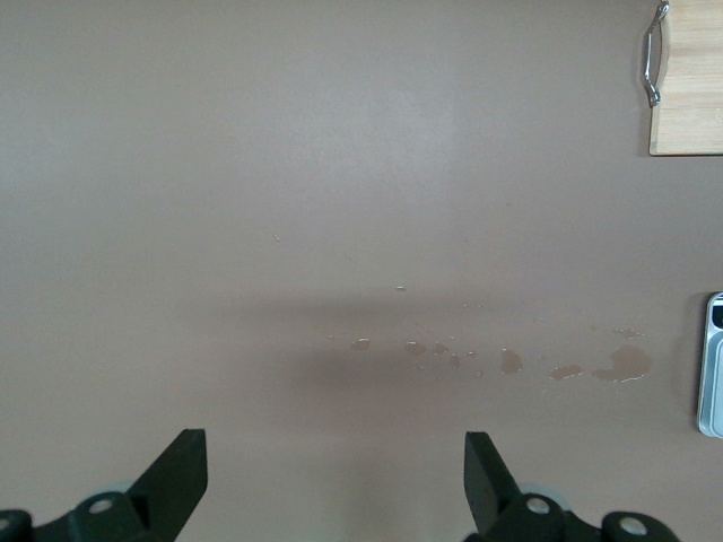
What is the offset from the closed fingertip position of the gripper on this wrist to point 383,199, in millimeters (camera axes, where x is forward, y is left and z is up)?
(411, -35, 163)

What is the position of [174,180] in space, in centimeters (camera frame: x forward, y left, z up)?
(57.7, 25.2, 12.7)

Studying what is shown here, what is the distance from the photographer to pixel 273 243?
1.930 ft

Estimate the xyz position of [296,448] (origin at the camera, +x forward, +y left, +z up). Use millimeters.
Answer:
(636, 100, -252)

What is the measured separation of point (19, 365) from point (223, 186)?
0.398 metres

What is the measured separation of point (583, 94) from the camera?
0.548 m

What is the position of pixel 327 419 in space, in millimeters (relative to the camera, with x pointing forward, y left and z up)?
(628, 55, -206)

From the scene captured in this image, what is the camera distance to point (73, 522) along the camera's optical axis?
0.328 ft

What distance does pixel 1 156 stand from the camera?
1.891 ft

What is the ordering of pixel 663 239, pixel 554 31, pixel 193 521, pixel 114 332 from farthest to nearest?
pixel 193 521 → pixel 114 332 → pixel 663 239 → pixel 554 31

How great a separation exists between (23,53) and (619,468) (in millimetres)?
984

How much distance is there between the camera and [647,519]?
0.320 ft

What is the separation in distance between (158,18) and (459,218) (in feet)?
1.498

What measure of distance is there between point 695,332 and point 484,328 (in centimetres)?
28.9

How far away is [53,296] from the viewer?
60.7 cm

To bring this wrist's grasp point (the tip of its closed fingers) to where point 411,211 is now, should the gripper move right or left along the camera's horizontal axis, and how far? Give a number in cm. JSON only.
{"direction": "right", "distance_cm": 7.2}

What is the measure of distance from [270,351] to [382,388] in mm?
166

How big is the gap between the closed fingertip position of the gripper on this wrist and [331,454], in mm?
513

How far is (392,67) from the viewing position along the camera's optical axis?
0.547 m

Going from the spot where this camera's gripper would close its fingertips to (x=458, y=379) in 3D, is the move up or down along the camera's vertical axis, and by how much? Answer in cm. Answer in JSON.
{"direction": "down", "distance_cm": 8.4}

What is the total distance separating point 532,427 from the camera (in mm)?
623

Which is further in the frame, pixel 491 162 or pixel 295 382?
pixel 295 382

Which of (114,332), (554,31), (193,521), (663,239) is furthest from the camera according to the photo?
(193,521)

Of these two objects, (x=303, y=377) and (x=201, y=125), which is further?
(x=303, y=377)

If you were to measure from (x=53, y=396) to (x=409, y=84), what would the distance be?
2.179 ft

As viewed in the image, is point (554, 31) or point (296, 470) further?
point (296, 470)

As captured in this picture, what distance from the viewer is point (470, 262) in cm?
58.6
